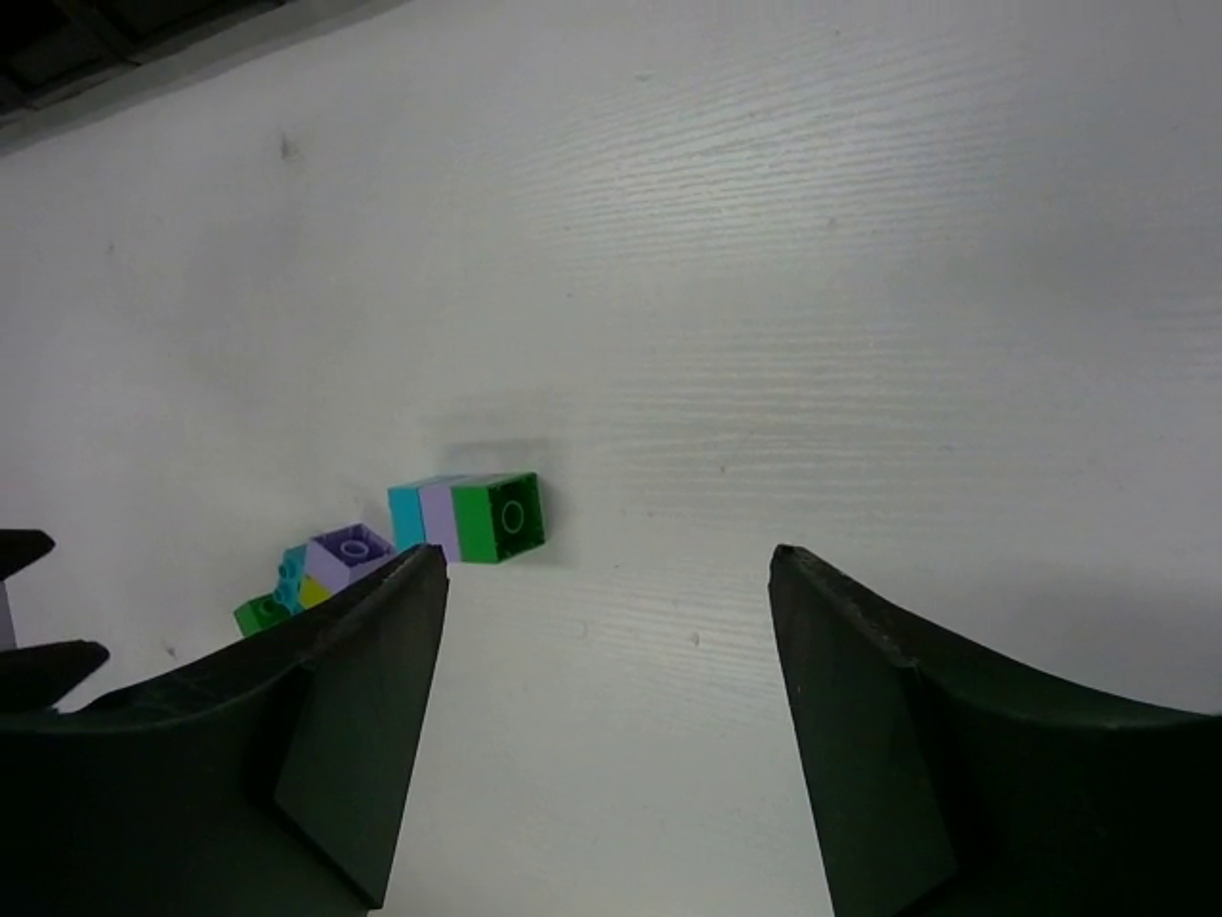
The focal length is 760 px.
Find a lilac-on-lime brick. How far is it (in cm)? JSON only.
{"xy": [340, 554], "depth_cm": 36.3}
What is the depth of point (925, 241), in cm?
22.2
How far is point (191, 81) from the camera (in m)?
0.404
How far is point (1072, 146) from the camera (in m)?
0.198
